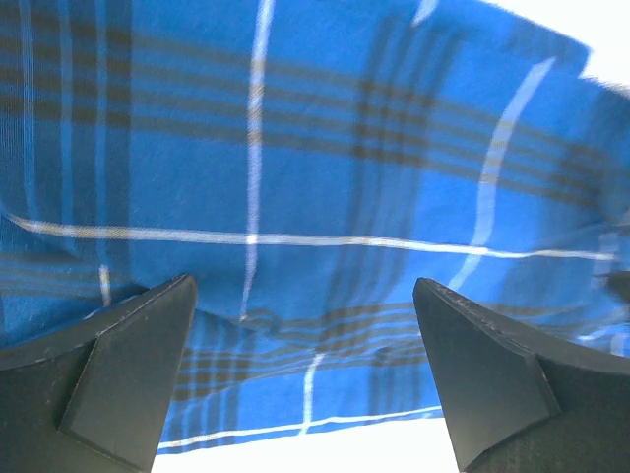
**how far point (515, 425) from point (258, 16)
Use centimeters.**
14.6 cm or so.

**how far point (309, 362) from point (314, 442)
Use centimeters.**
9.9 cm or so.

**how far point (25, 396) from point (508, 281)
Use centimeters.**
23.8 cm or so.

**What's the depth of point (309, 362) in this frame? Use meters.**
Roughly 0.228 m.

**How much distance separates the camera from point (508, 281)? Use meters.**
It's roughly 0.231 m from the lens.

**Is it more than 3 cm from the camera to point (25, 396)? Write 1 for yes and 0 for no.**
1

